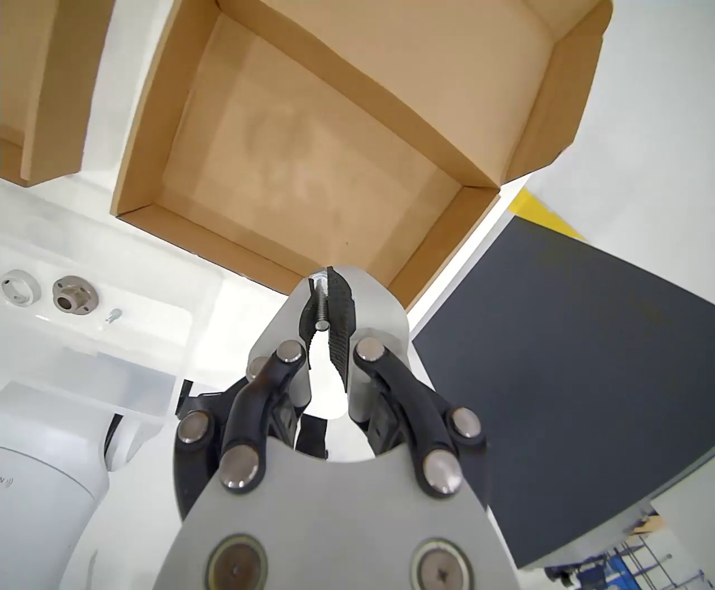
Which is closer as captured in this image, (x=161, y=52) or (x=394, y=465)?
(x=394, y=465)

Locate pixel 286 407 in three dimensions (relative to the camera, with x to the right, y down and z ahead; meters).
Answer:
(-0.017, 0.037, 0.082)

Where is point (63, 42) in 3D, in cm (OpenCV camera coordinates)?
(-23.1, -20.5, 19.6)

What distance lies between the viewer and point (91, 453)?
1.290 feet

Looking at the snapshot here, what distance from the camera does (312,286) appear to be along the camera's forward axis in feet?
0.40

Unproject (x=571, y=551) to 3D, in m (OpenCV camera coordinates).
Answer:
(0.561, 0.642, 0.560)

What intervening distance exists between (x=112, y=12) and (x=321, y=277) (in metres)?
0.34

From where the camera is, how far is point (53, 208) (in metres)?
0.29

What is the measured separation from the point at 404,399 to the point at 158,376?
1.505 feet

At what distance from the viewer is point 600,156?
1027 millimetres

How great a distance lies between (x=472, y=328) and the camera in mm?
1078

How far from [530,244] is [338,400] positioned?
0.97 metres

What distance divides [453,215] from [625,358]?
2.162 feet

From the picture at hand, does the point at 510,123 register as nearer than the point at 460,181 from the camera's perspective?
Yes

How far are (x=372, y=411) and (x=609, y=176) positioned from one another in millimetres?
1615

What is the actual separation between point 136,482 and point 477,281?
2240 millimetres

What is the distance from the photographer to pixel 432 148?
0.27 metres

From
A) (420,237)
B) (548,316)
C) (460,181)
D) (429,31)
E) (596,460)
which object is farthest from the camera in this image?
(548,316)

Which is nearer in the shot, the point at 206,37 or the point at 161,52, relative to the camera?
the point at 161,52

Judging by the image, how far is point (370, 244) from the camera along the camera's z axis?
1.129 feet

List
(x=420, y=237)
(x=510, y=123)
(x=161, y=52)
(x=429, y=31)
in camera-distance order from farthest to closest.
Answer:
1. (x=420, y=237)
2. (x=510, y=123)
3. (x=429, y=31)
4. (x=161, y=52)

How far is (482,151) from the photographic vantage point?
247mm

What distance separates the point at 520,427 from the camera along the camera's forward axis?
74.0 centimetres
